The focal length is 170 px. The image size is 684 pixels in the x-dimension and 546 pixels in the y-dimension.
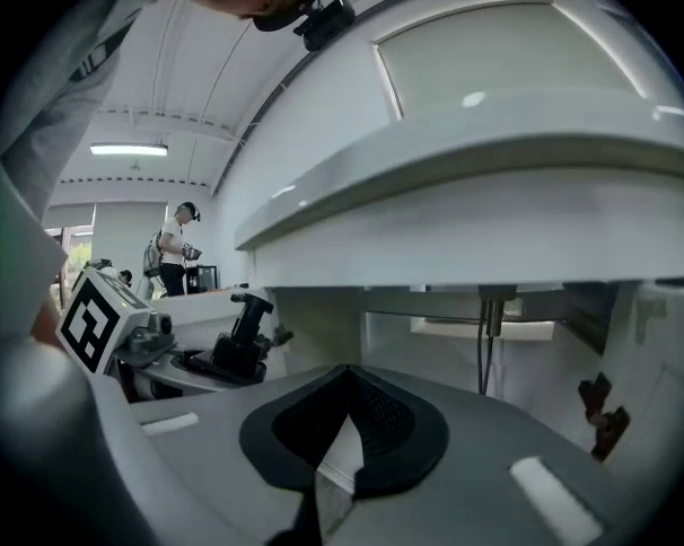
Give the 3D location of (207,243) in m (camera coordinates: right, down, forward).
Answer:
(-2.772, -0.623, 2.992)

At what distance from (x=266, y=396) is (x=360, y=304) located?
63.7 centimetres

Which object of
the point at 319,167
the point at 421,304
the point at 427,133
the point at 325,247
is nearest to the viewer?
the point at 427,133

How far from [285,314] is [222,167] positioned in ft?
10.74

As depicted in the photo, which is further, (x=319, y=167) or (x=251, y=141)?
(x=251, y=141)

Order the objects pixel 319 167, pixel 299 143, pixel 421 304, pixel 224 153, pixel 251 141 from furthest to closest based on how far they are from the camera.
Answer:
1. pixel 224 153
2. pixel 251 141
3. pixel 299 143
4. pixel 421 304
5. pixel 319 167

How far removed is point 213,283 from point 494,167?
12.498 ft

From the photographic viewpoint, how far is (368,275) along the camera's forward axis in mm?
175

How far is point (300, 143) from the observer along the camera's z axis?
1040 mm

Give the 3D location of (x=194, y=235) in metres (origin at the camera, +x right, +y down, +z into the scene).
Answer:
(-2.972, -0.772, 2.820)

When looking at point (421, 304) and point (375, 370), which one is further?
point (421, 304)

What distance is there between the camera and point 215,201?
121.59 inches

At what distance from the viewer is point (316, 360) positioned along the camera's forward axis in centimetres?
49.5

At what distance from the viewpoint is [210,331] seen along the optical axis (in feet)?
0.88

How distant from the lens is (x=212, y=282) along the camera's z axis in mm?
2862

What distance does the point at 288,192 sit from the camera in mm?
204

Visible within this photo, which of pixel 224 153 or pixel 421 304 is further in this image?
pixel 224 153

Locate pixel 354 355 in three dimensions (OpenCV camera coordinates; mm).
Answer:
(51, 336, 646)

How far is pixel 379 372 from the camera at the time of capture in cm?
9.6

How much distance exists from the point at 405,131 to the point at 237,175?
2731 mm

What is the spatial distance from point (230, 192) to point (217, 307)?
2722 mm

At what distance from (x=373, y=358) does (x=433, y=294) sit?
409 millimetres

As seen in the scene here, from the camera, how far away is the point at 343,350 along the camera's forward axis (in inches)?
23.49
